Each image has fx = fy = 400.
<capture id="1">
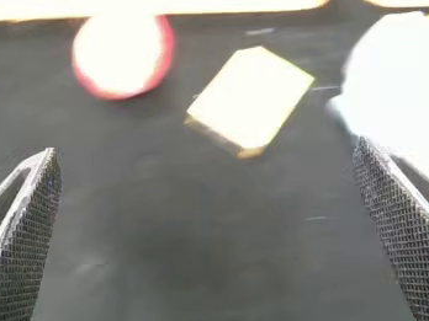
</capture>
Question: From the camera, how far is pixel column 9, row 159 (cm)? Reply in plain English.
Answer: Its depth is about 29.4 centimeters.

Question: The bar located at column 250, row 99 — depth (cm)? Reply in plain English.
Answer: Somewhere near 38.3 centimeters.

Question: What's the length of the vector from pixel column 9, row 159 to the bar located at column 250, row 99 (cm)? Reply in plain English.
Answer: roughly 22.0 centimeters

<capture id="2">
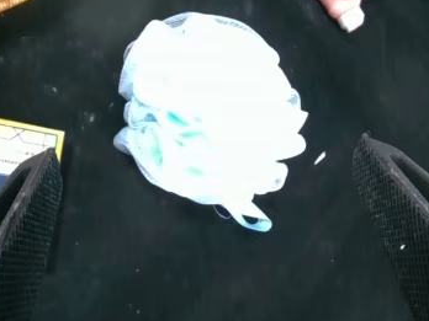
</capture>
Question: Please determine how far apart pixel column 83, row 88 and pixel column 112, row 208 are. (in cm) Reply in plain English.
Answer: Roughly 10.1 centimeters.

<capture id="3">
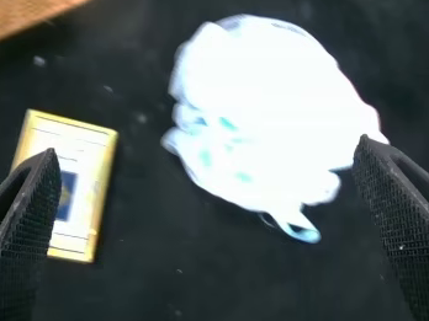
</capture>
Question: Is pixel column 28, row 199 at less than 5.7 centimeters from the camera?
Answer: no

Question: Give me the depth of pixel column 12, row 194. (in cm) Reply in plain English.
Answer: Depth: 9.5 centimeters.

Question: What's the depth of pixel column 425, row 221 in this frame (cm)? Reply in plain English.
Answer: It's about 9.1 centimeters away.

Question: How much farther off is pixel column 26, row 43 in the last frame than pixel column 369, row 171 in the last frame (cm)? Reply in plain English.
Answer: Approximately 18.4 centimeters.

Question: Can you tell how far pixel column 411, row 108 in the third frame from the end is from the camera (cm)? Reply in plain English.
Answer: 33.3 centimeters, roughly.

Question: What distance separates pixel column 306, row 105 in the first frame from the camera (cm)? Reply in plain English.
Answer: Roughly 40.0 centimeters.

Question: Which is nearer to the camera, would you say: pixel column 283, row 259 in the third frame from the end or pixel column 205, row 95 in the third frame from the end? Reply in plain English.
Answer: Pixel column 283, row 259 in the third frame from the end is nearer the lens.

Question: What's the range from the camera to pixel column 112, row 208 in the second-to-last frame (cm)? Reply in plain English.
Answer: 29.8 centimeters, roughly.

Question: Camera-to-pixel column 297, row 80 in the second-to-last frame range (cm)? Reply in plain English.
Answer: Roughly 44.3 centimeters.

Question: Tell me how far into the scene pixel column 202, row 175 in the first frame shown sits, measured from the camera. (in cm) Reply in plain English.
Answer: Maybe 33.2 centimeters.

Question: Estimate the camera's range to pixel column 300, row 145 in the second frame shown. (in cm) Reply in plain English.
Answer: It's about 30.9 centimeters away.

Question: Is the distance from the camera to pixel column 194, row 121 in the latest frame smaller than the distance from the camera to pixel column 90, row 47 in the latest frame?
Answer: yes

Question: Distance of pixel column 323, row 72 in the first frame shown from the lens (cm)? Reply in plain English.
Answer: 42.8 centimeters from the camera.

